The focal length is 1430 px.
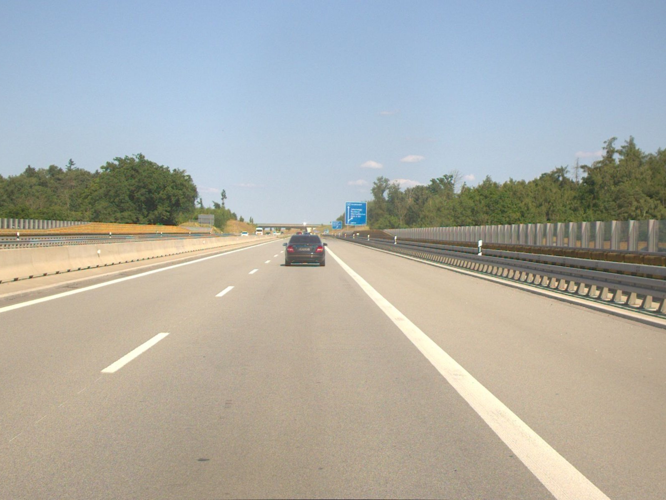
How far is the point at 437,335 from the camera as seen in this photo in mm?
20520

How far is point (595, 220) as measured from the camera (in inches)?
1578

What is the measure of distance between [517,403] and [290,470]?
13.3ft

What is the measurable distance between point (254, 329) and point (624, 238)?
16.6m

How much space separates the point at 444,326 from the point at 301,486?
14.2m

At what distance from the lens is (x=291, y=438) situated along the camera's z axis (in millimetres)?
10731

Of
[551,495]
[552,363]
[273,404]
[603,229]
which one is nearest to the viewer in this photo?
[551,495]

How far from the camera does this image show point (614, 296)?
101 feet

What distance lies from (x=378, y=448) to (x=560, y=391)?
3.93 metres

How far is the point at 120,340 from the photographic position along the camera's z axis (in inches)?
775

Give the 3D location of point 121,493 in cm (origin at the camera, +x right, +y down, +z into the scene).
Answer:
(-126, 144, 851)

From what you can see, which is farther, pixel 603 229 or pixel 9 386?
pixel 603 229

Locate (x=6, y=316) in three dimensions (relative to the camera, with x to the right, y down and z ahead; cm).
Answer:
(-572, 116, 2499)

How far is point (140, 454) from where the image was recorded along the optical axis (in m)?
9.81

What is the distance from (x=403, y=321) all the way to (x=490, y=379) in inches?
359

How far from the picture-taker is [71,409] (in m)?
12.2

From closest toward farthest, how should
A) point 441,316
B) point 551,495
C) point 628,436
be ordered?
point 551,495
point 628,436
point 441,316

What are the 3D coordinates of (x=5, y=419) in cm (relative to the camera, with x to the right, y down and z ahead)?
(-266, 137, 1157)

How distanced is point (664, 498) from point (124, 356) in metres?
10.0

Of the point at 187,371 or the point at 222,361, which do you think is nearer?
the point at 187,371

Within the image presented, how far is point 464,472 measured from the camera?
30.2 feet

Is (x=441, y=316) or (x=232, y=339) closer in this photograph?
(x=232, y=339)

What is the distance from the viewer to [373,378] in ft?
48.9
